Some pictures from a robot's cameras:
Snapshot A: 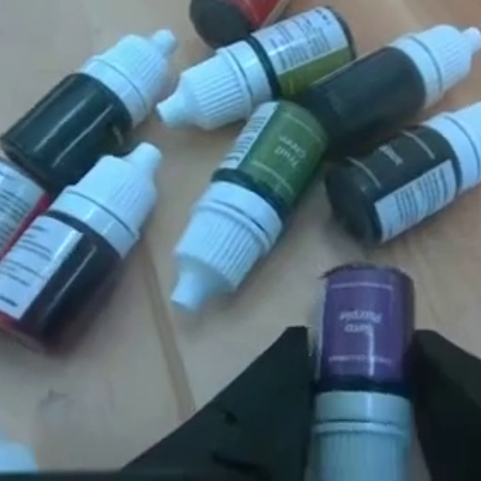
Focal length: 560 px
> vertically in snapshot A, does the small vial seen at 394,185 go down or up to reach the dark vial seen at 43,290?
Down.
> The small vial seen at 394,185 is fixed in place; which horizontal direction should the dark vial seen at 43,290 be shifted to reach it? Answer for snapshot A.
Right.
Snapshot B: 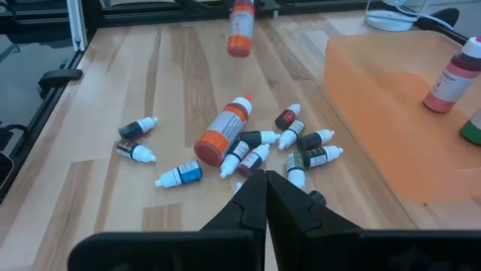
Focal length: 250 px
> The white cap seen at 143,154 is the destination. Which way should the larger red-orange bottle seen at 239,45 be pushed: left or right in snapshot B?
Left.
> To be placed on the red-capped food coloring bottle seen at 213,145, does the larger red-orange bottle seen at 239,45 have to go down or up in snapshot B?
Down.
